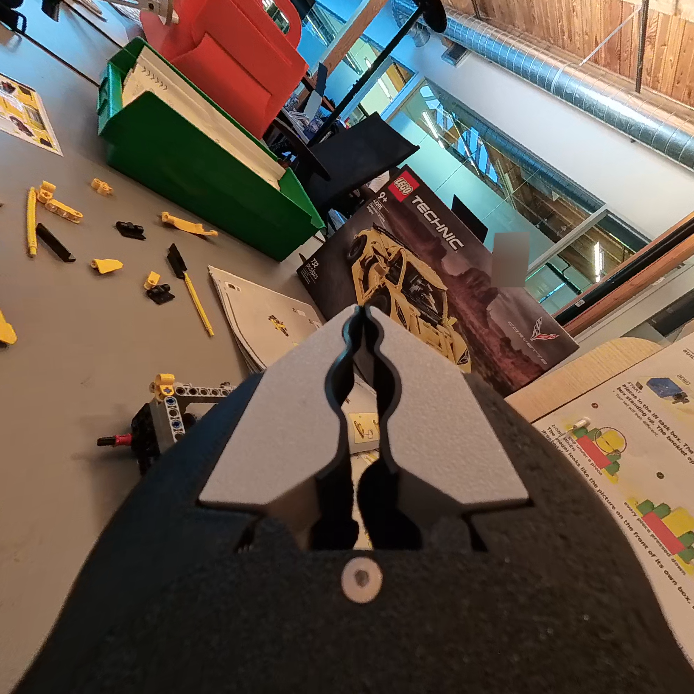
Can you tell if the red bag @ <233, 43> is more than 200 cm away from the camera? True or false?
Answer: False
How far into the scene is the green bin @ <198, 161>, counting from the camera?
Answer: 43.3 cm
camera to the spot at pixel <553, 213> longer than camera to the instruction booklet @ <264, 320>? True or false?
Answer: True
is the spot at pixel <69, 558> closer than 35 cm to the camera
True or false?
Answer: True
